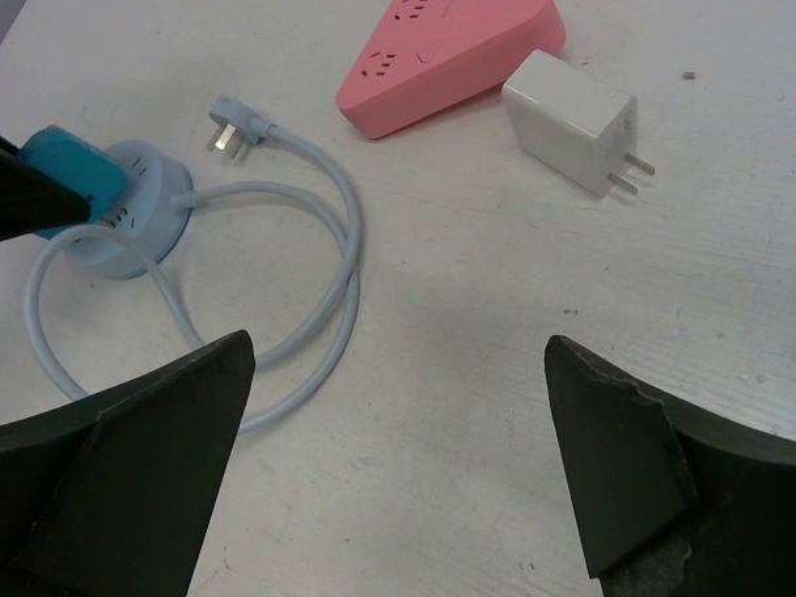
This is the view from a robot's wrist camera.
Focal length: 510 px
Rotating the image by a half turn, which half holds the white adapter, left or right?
left
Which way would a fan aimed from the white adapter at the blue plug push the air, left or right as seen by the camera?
left
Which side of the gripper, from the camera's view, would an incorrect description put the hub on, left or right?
right
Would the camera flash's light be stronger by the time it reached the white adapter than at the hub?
yes
